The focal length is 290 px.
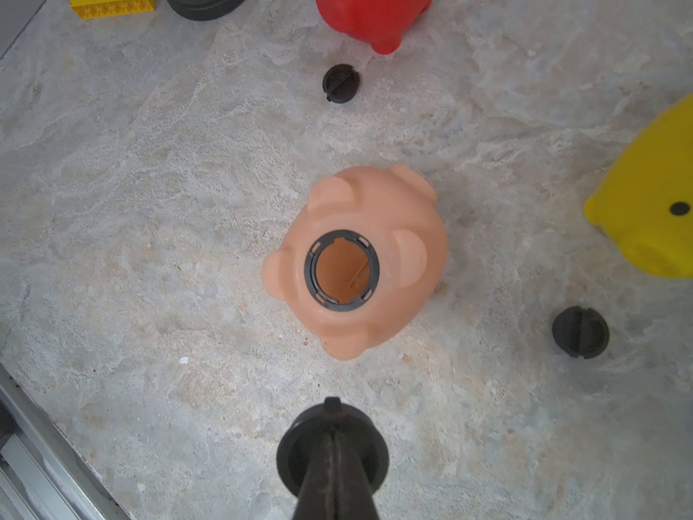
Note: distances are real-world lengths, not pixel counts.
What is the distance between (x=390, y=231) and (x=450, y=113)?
18.2 cm

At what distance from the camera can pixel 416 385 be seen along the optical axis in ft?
0.793

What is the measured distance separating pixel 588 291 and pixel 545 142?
0.407 feet

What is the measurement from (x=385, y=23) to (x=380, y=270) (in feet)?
0.710

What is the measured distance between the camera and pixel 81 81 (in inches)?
13.29

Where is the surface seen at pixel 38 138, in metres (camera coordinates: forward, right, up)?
(0.329, -0.357, 0.131)

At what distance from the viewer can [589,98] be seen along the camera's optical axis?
0.903 feet

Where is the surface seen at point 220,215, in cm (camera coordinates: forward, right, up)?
(28.8, -12.6, 4.0)

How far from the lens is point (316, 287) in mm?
174

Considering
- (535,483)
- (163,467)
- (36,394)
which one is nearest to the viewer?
(535,483)

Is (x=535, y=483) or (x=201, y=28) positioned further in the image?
(x=201, y=28)

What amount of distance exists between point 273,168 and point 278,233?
0.208 feet

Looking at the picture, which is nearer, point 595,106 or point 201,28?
point 595,106

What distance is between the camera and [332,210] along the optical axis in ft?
0.551

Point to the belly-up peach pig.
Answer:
(420, 251)

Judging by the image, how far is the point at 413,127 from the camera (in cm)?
28.7

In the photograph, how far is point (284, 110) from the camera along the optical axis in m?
0.304

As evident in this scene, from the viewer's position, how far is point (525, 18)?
296 mm
